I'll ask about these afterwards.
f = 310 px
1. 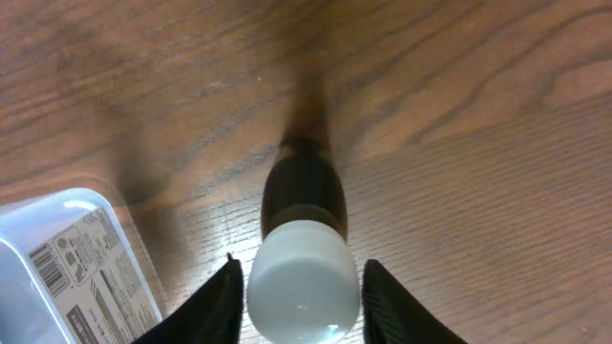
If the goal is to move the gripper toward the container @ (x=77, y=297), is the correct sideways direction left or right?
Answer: Left
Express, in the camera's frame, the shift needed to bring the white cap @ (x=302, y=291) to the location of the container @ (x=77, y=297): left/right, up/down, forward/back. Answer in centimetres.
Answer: 10.4 cm to the left, then 2.9 cm down, then 6.5 cm forward
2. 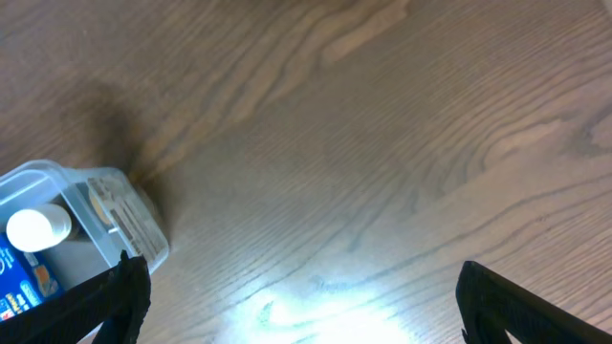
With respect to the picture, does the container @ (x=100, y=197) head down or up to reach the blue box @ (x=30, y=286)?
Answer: Down
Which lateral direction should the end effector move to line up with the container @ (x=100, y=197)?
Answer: Left
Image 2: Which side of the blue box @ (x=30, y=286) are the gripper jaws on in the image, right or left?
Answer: Right
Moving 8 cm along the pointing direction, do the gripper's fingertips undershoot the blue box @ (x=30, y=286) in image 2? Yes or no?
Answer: Yes
